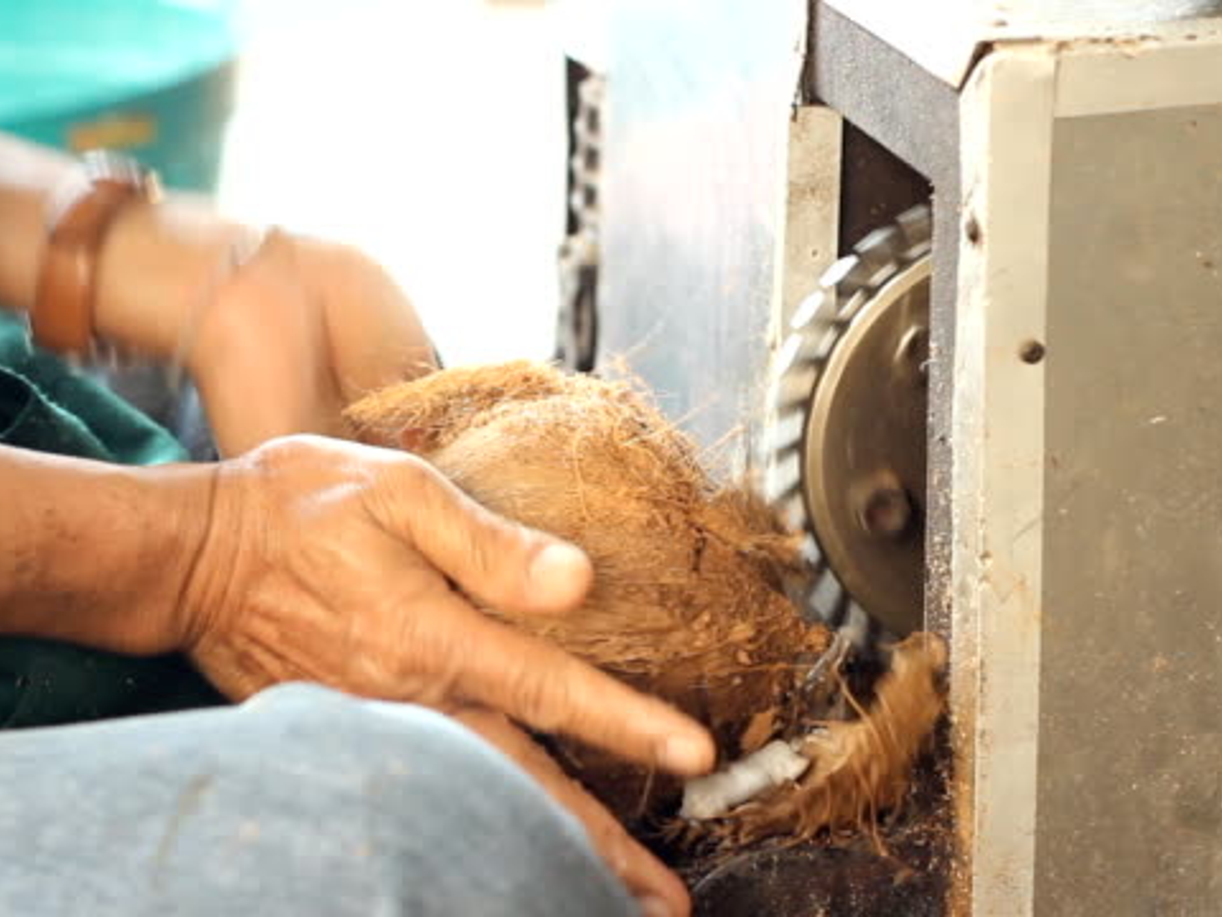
What is the true length of the coconut husk at (x=637, y=546), not its size in pixels (millimeters)? Answer: My estimate is 192mm.
